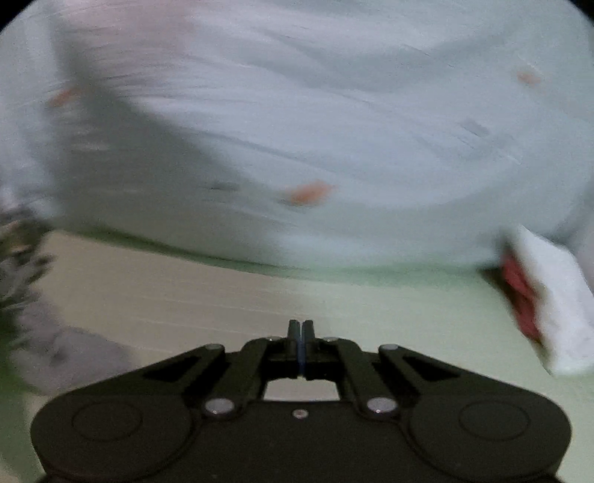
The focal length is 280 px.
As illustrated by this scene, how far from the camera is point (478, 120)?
0.314m

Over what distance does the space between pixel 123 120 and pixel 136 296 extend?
263 millimetres

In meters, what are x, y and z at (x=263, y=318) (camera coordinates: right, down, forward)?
(-0.053, 0.079, 0.375)

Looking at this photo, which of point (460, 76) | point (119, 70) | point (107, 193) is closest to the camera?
point (119, 70)

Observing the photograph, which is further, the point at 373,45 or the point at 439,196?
the point at 439,196

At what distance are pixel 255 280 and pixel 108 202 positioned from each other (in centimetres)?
30.0

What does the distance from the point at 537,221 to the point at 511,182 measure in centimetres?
15.4

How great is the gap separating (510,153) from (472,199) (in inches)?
4.30

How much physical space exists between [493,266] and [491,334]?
0.688 feet

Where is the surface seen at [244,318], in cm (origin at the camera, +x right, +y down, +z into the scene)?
(-7.9, 7.9, 37.0)

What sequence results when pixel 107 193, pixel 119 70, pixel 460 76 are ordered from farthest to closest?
1. pixel 107 193
2. pixel 460 76
3. pixel 119 70

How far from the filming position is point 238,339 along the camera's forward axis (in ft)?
1.106

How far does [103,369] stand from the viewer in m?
0.255

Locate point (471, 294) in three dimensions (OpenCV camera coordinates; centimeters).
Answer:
(34.2, 6.7, 48.3)

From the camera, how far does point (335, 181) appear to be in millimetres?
368

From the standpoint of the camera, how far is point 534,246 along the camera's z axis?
444mm

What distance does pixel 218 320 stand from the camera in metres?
0.359

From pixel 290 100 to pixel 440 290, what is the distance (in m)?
0.417

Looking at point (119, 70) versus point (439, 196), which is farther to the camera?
point (439, 196)

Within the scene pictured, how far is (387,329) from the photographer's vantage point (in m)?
0.384

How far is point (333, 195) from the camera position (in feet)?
1.258

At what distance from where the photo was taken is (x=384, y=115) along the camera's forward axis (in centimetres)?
31.7
